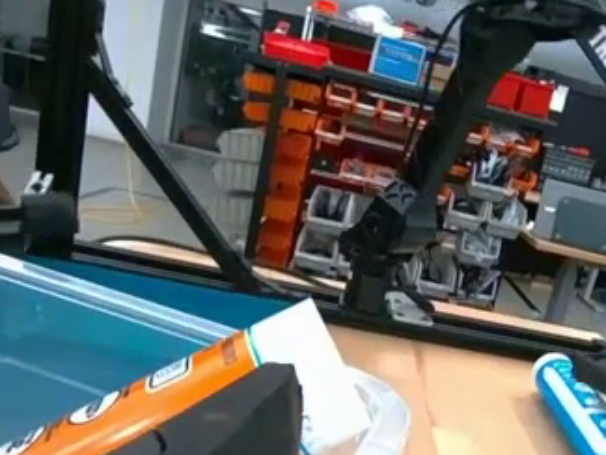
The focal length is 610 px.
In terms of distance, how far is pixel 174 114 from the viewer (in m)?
5.66

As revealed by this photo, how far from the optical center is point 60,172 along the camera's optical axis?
0.70 meters

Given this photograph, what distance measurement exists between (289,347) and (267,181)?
253.2cm

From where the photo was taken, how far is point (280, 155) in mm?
2683

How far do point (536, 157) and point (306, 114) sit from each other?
945 mm

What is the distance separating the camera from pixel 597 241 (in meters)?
2.18

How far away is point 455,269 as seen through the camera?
2286 millimetres

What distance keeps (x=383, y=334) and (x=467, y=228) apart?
1.60 m

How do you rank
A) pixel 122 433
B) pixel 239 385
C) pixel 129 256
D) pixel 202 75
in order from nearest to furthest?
pixel 239 385 → pixel 122 433 → pixel 129 256 → pixel 202 75

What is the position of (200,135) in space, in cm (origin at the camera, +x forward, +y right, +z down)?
(565.3, -86.9, -80.8)

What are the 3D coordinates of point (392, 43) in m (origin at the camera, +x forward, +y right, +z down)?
(2.208, 0.333, -0.667)

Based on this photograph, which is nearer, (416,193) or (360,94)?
(416,193)

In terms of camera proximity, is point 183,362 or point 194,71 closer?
point 183,362

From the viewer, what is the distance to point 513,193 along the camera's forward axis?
2.21m

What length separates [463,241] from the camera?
2250 millimetres

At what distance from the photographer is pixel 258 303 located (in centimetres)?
54.4

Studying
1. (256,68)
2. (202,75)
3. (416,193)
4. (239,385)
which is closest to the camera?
(239,385)

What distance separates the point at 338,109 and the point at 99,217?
2111mm

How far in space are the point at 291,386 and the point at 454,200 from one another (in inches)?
87.52

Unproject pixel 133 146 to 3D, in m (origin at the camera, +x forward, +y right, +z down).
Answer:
(0.696, -0.177, -0.086)

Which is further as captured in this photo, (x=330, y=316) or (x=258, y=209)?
(x=258, y=209)

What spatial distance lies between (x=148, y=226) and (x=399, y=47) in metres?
2.18

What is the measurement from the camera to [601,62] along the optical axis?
0.50 m
